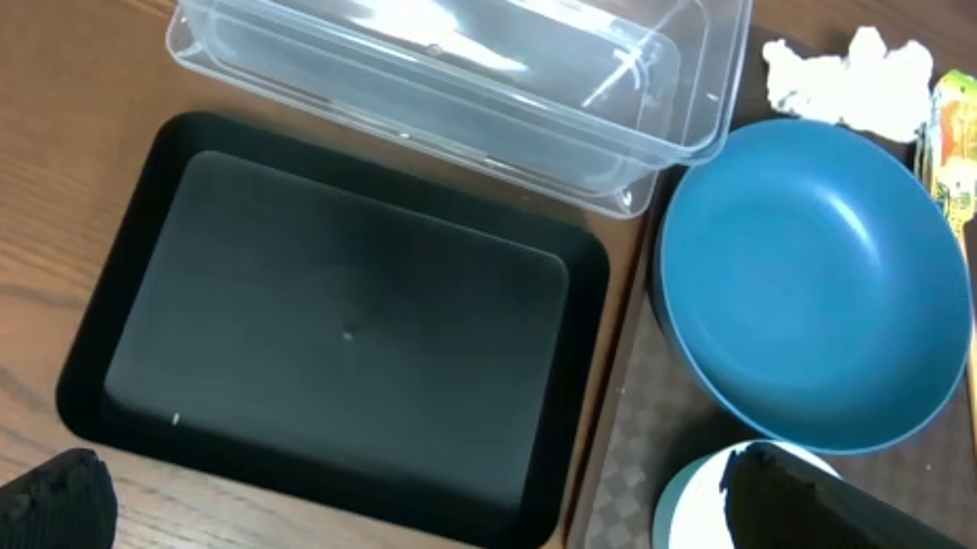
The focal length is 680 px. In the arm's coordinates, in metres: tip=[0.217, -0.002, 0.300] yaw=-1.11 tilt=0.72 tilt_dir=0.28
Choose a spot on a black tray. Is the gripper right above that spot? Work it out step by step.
Black tray: at (336, 338)
Going straight down, the gripper lands at: (325, 429)
Gap right in the picture ≈ 0.004 m
Gap up in the picture ≈ 0.051 m
Picture right, in the arm's axes = (cos(yaw), sin(yaw)) = (cos(-1.11), sin(-1.11)) = (0.445, -0.896)
Picture up, in the arm's axes = (-sin(yaw), cos(yaw)) = (0.896, 0.445)
Move = gap right * picture right + gap up * picture up = 0.004 * (0.445, -0.896) + 0.051 * (0.896, 0.445) = (0.047, 0.019) m
Goal = tip + move = (0.217, -0.002) + (0.047, 0.019) = (0.264, 0.017) m
Length of the move = sqrt(0.047^2 + 0.019^2) = 0.051 m
Lined up (within 0.02 m)? 0.051 >= 0.02, so no
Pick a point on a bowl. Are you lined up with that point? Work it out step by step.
Bowl: at (812, 271)
Going straight down, the gripper lands at: (325, 429)
Gap right in the picture ≈ 0.314 m
Gap up in the picture ≈ 0.102 m
Picture right, in the arm's axes = (cos(yaw), sin(yaw)) = (cos(-1.11), sin(-1.11)) = (0.445, -0.896)
Picture up, in the arm's axes = (-sin(yaw), cos(yaw)) = (0.896, 0.445)
Move = gap right * picture right + gap up * picture up = 0.314 * (0.445, -0.896) + 0.102 * (0.896, 0.445) = (0.231, -0.236) m
Goal = tip + move = (0.217, -0.002) + (0.231, -0.236) = (0.448, -0.238) m
Length of the move = sqrt(0.231^2 + (-0.236)^2) = 0.330 m
Lined up (within 0.02 m)? 0.330 >= 0.02, so no
